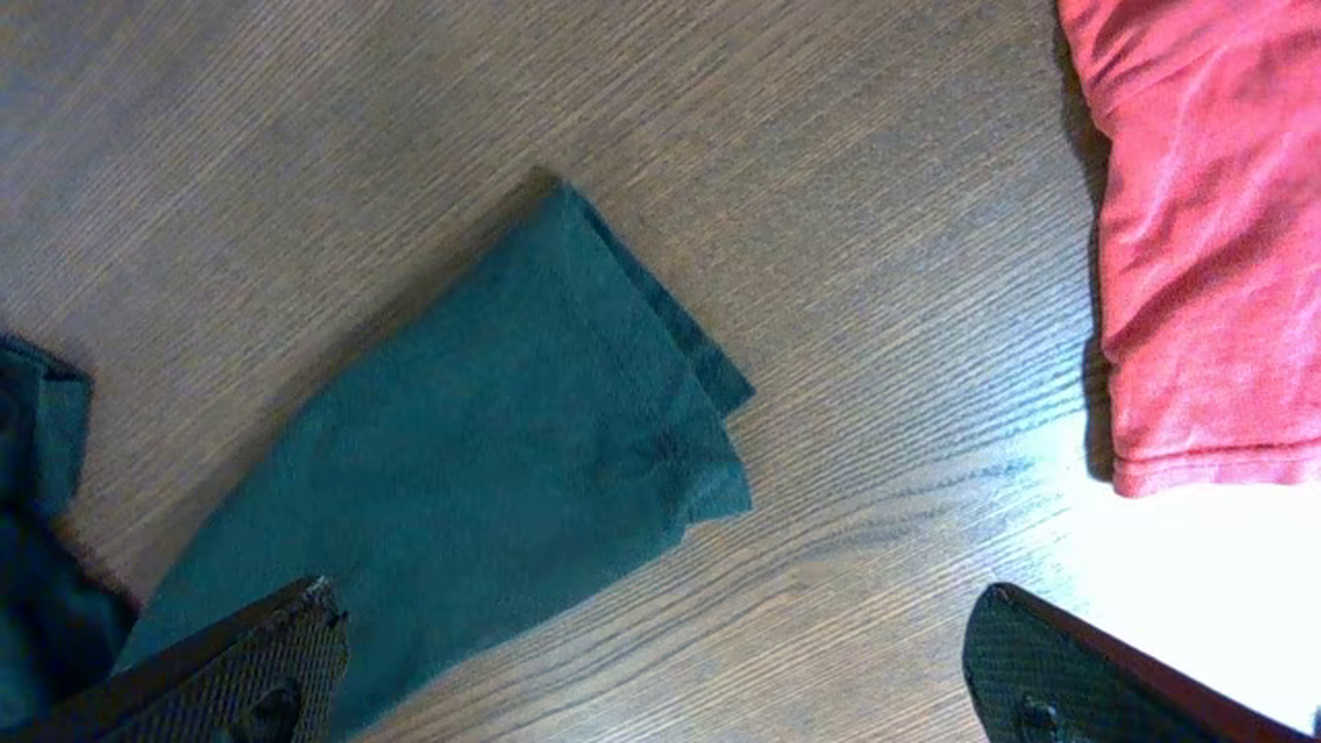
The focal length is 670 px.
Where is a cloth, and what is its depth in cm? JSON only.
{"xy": [506, 461], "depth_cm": 27.2}
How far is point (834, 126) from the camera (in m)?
0.235
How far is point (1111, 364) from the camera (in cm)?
23.1
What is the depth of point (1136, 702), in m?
0.064
